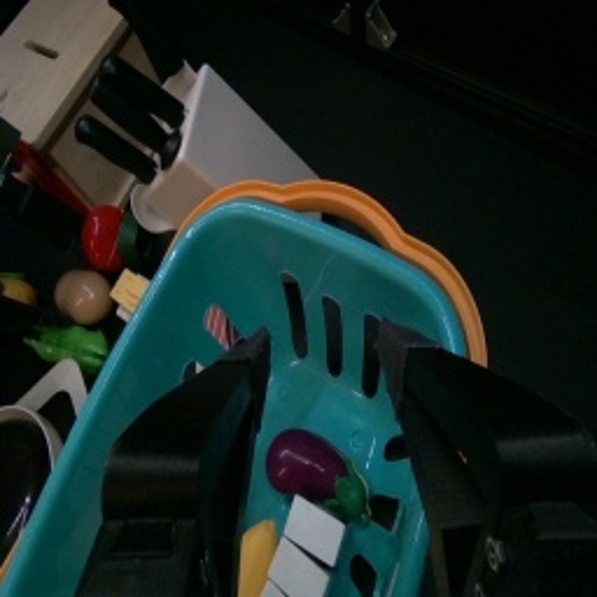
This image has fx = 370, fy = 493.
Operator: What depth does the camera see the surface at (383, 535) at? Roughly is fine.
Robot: 25 cm.
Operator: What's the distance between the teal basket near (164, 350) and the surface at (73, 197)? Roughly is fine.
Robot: 25 cm.
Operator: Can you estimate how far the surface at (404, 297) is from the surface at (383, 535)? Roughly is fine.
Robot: 13 cm.
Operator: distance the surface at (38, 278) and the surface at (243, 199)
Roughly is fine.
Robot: 33 cm.
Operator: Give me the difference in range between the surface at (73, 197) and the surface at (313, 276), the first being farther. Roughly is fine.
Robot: 16 cm.
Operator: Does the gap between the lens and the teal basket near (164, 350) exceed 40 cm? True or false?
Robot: False.
